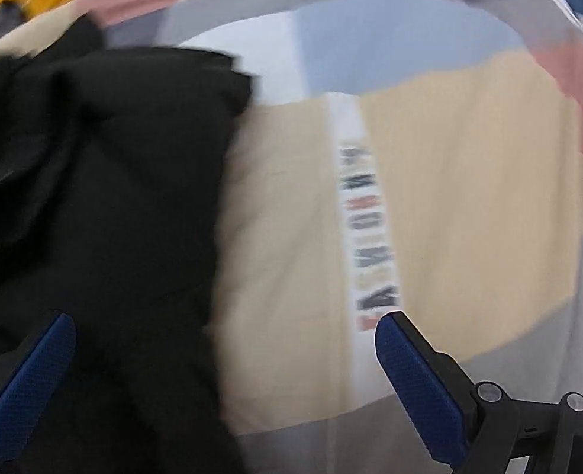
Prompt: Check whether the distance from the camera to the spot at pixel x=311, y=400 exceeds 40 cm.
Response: Nope.

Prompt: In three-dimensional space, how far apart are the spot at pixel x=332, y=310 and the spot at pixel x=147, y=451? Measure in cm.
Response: Approximately 11 cm.

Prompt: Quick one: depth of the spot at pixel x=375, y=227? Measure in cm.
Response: Approximately 21 cm.

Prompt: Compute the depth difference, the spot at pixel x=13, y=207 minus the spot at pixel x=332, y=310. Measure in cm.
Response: Approximately -6 cm.

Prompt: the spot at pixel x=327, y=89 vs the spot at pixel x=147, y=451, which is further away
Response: The spot at pixel x=327, y=89.

